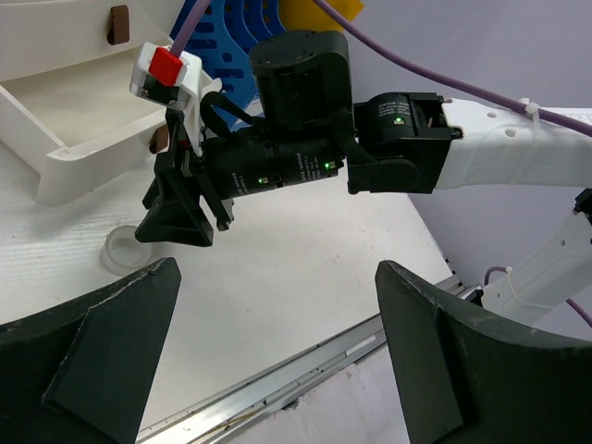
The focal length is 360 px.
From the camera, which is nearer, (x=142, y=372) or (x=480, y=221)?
(x=142, y=372)

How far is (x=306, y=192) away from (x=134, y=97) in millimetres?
296

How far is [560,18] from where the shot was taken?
66.9 centimetres

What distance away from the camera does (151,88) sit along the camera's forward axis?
0.251 meters

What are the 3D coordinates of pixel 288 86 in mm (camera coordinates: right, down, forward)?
(-1, -99, 257)

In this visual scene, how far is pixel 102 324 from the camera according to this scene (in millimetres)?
90

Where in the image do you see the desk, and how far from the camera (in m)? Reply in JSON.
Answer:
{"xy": [296, 260], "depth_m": 0.523}

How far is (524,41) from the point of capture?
2.327 feet

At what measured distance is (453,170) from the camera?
29.2cm

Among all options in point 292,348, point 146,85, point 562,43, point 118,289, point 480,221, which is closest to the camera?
point 118,289

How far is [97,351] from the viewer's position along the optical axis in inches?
3.48

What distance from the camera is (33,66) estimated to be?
0.327 m

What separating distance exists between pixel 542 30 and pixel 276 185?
70.7 cm

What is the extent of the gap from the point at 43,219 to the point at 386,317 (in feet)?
1.144

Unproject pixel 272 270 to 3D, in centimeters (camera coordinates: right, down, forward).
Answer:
(-2.2, 6.0, 48.7)

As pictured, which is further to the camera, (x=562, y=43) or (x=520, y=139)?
(x=562, y=43)

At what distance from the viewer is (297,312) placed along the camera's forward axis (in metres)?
0.476

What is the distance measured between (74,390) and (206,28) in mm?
500
